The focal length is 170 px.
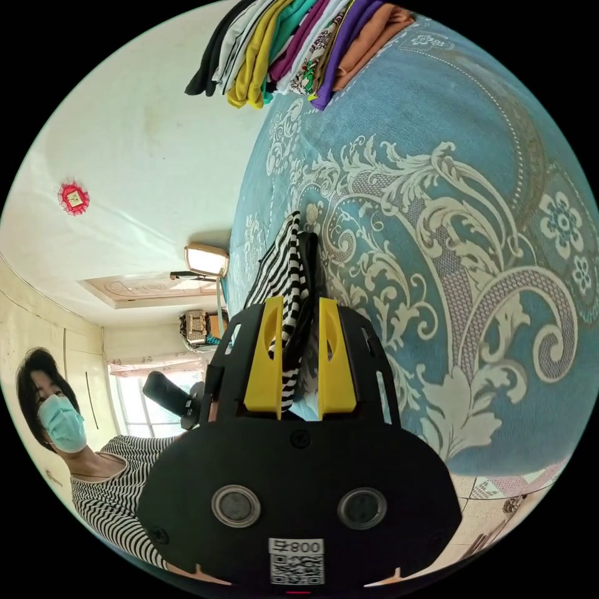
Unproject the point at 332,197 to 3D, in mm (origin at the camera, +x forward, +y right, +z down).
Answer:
(175, 37, -119)

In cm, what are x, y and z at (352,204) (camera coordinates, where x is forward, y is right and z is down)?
(14.9, 5.1, -9.5)

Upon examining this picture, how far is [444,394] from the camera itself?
7.8 cm

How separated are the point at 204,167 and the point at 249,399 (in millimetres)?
893

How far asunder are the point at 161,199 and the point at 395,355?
3.541ft

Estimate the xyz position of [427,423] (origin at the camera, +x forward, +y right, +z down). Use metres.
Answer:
(0.085, 0.090, 0.085)

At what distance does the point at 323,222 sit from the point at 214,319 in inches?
106.95

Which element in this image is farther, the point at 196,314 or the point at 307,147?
the point at 196,314

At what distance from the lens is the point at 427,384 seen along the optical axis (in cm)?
9.1

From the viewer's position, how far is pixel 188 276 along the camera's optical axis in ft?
4.591

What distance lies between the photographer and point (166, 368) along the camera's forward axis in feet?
7.994

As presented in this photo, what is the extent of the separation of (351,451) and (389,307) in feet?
0.357

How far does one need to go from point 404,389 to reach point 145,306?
275.1 centimetres

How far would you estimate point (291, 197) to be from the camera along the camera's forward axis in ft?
0.886

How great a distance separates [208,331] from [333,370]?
8.971ft

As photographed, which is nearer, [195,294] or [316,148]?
[316,148]

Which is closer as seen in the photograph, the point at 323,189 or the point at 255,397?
the point at 255,397

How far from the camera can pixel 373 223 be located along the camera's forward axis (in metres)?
0.132

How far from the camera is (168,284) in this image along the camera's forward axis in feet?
5.294

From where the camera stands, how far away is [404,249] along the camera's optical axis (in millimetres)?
111

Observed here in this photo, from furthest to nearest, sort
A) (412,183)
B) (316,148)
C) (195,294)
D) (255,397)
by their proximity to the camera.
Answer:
(195,294), (316,148), (412,183), (255,397)

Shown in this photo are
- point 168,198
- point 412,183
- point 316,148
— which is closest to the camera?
point 412,183

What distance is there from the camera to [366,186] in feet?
0.434
